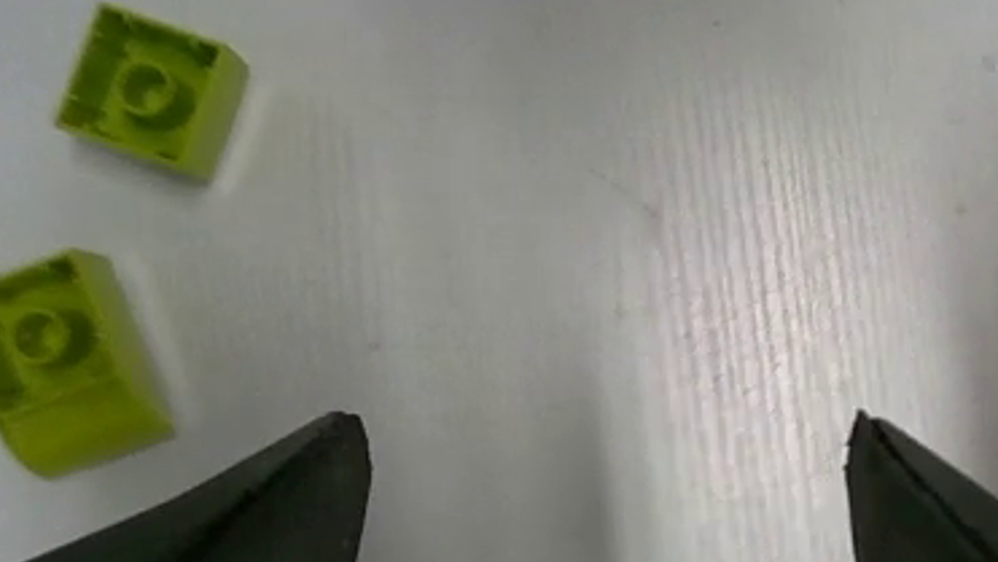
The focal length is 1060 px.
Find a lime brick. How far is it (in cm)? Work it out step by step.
Pixel: (154, 92)
Edges: (132, 153), (177, 29)
Span in pixels = sqrt((177 - 132)**2 + (153 - 29)**2) = 132 px
True span ~ 3.2 cm
Distance = focal length * true span / span in pixels = 1060 * 3.2 / 132 = 25.7 cm
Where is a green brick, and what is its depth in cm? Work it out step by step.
Pixel: (47, 334)
Edges: (24, 269), (96, 460)
Span in pixels = sqrt((96 - 24)**2 + (460 - 269)**2) = 204 px
True span ~ 4.8 cm
Distance = focal length * true span / span in pixels = 1060 * 4.8 / 204 = 24.9 cm
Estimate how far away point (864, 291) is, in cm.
28.1
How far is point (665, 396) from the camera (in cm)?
27.5
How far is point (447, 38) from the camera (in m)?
0.274
